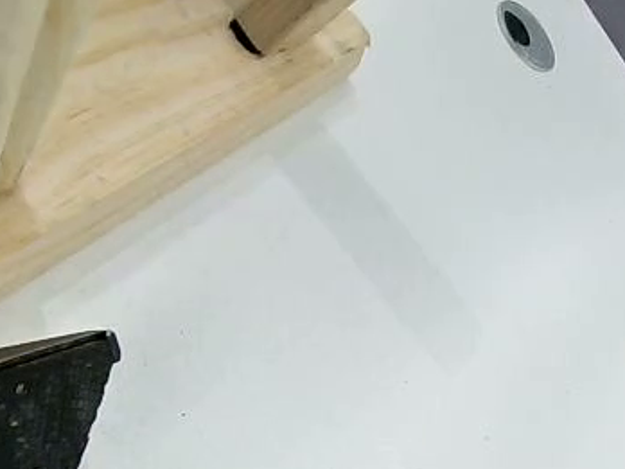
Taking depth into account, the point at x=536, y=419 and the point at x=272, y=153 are 17.6 cm apart.
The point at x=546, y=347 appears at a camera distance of 27.2 cm.
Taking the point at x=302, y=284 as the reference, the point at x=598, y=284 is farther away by 9.8 cm.
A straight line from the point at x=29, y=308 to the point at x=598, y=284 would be 29.7 cm long.
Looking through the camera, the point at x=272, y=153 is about 24.2 cm away.
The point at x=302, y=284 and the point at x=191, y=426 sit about 7.0 cm from each other.
